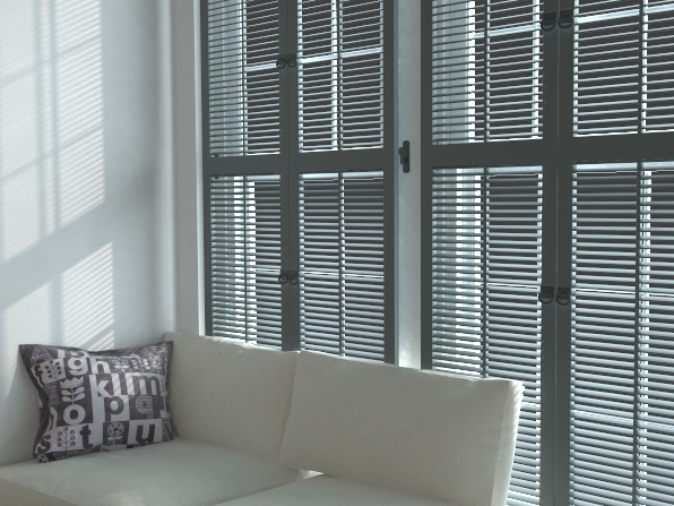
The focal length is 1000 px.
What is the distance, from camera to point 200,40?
3414 millimetres

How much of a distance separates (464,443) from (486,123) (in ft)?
2.71

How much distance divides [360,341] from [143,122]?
1.14 metres

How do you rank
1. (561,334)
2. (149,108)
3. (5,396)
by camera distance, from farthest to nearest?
(149,108), (5,396), (561,334)

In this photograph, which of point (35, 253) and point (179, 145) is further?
point (179, 145)

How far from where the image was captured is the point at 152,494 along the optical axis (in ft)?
8.82

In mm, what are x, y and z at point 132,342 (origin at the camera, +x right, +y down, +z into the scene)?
(-707, 309, 3458)

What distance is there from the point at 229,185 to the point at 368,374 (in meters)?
0.95

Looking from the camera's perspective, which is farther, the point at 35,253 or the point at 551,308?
the point at 35,253

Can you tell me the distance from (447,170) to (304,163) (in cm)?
50

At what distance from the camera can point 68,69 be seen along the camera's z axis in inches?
128

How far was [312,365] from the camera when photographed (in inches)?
118

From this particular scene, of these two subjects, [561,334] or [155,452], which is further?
[155,452]

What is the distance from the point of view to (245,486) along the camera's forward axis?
285 cm

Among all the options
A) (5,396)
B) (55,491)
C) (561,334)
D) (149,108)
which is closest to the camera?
(561,334)

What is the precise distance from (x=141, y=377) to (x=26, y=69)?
41.1 inches

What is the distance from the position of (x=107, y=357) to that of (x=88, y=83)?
902 mm

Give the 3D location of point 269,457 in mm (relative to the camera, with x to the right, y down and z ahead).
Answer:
(-205, 624, 3043)

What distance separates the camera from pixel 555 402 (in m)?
2.51

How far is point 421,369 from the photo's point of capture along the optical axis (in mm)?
2803

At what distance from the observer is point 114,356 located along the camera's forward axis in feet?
10.9

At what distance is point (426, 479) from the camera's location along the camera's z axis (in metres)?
2.61

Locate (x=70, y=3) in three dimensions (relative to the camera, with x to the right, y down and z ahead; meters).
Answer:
(-0.86, -0.80, 3.25)
